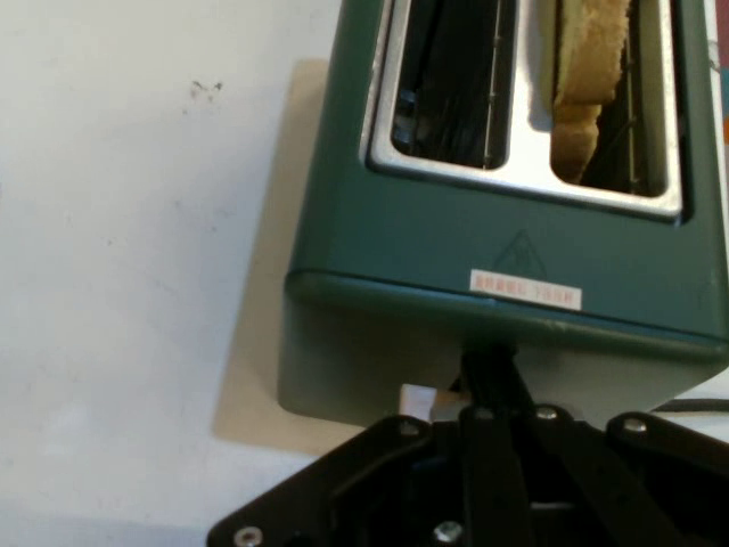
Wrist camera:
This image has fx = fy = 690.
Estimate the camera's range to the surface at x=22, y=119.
Around 0.359 m
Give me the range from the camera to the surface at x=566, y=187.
Around 0.185 m
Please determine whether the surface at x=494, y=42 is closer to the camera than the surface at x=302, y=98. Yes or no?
Yes
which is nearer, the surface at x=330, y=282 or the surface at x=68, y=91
The surface at x=330, y=282
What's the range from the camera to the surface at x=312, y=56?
Around 0.398 m
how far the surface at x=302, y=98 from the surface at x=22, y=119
Around 0.146 m
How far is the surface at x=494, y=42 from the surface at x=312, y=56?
Around 0.196 m
